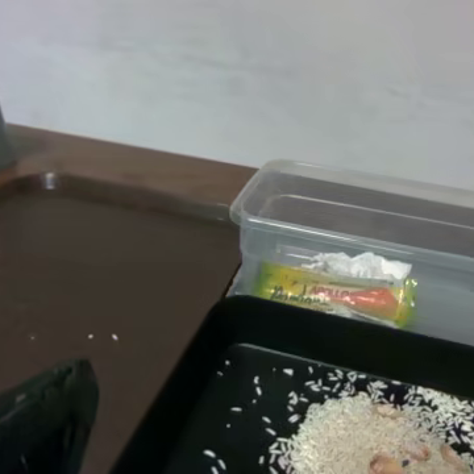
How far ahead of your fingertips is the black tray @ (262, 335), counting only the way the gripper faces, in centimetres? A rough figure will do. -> About 19 centimetres.
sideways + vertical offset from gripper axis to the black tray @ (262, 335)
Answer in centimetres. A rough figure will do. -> It's 3 centimetres left and 13 centimetres down in the gripper's frame.
